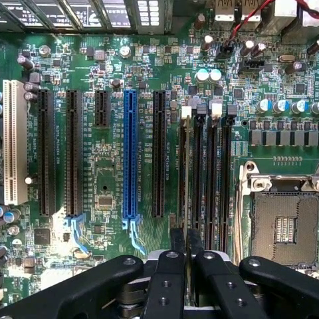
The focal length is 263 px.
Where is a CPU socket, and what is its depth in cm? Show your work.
Location: (287, 229)
Edges: (252, 228), (317, 230)
Apparent size = √((317 − 252)² + (230 − 228)²) = 65 px
True size ≈ 4.9 cm
Distance from the camera = focal length × true size / apparent size = 263 × 4.9 / 65 = 19.8 cm
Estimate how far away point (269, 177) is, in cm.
19.0
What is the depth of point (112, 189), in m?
0.192
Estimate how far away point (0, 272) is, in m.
0.193
